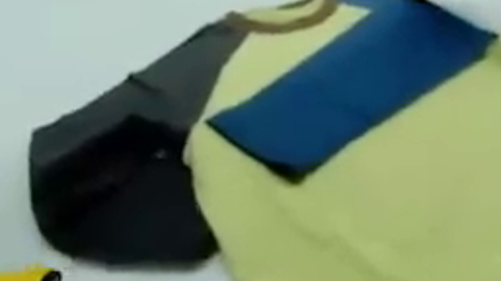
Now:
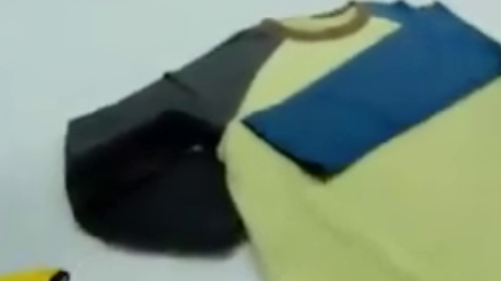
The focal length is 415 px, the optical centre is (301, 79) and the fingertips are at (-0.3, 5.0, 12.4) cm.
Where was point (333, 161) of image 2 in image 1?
[303, 161]
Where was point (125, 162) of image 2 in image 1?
[91, 172]
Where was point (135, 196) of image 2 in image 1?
[104, 207]
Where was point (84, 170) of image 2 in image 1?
[50, 183]
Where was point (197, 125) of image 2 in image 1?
[162, 130]
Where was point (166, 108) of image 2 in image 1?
[130, 112]
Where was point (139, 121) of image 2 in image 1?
[103, 128]
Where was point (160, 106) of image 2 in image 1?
[124, 110]
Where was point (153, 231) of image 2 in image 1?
[120, 243]
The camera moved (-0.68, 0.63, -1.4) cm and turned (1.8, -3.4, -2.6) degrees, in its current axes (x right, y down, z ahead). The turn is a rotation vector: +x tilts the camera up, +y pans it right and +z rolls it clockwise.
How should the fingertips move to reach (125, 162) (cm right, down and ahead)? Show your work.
In image 1: (91, 172)
Lens distortion: too large to triangulate
Depth: about 28.2 cm
Right of the camera: about -12.9 cm
Down from the camera: about 6.1 cm
Offset = (right, down, depth) - fingertips = (-12.9, 6.1, 28.2) - (-0.3, 5.0, 12.4) = (-12.6, 1.1, 15.8) cm
Would closing now pinch that exact spot? no
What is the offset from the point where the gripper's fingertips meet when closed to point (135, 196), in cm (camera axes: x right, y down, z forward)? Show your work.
In image 1: (104, 207)
Lens distortion: too large to triangulate
Depth: about 26.7 cm
Right of the camera: about -11.6 cm
Down from the camera: about 8.2 cm
Offset = (right, down, depth) - fingertips = (-11.6, 8.2, 26.7) - (-0.3, 5.0, 12.4) = (-11.3, 3.2, 14.3) cm
Would closing now pinch that exact spot? no
